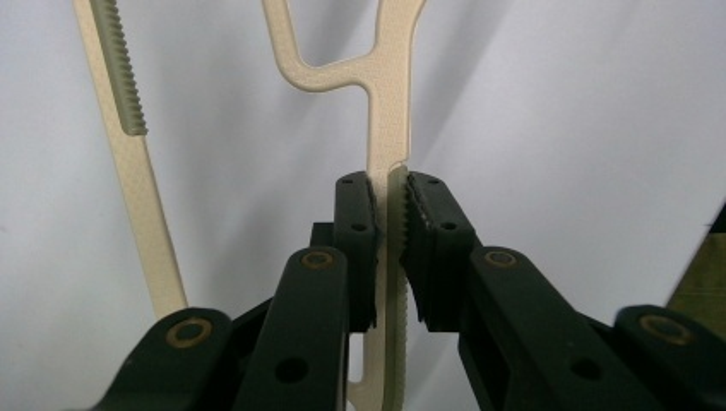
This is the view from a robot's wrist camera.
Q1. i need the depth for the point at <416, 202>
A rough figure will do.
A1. About 9 centimeters

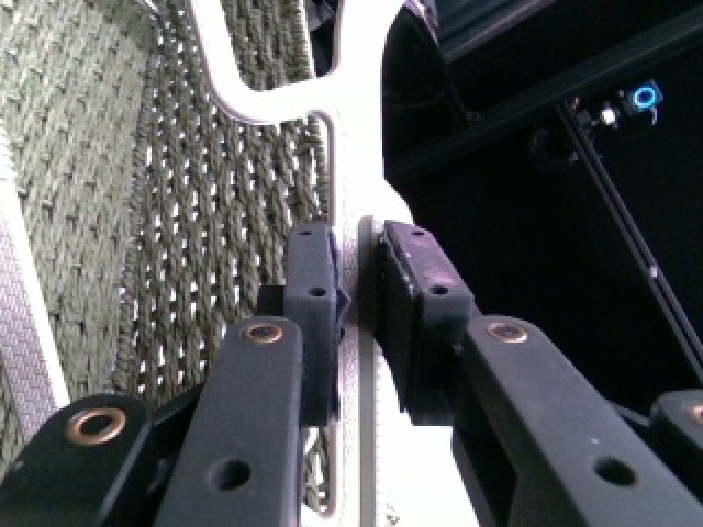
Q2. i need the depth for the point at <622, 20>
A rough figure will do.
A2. About 133 centimeters

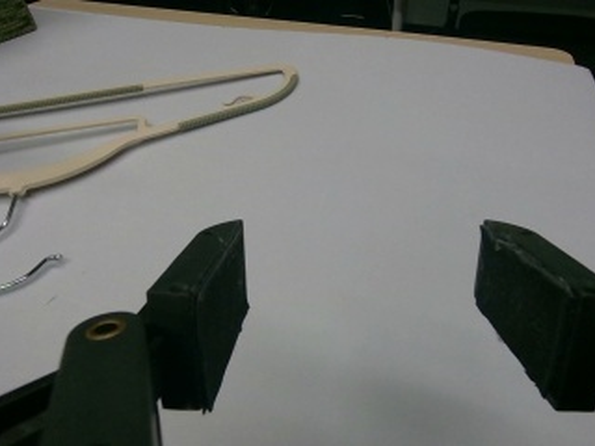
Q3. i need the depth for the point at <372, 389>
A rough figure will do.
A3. About 16 centimeters

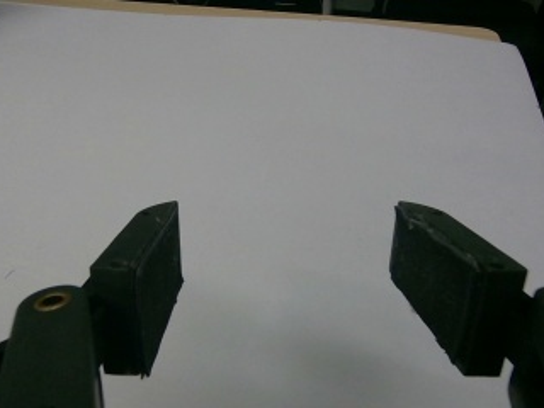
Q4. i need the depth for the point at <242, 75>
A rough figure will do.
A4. About 34 centimeters

